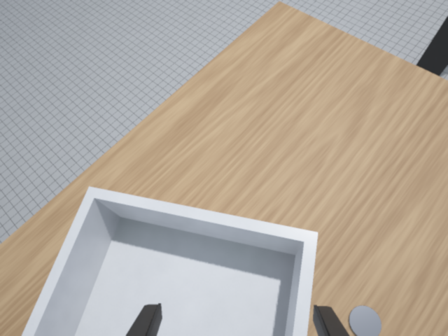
### how far apart the coin at (365, 321) and the point at (319, 244)
Use cm.
~6.0 cm.

### Work out how far the coin at (365, 321) is from the camera's viewpoint. Use cm.
~21.3 cm.

### Is the point at (264, 296) or the point at (173, 33) the nearer one?
The point at (264, 296).

### From where this photo was taken, how far away is the point at (319, 244)? Use cm.
~24.1 cm.

### please estimate depth for the point at (37, 290)
Use cm.
~24.7 cm.

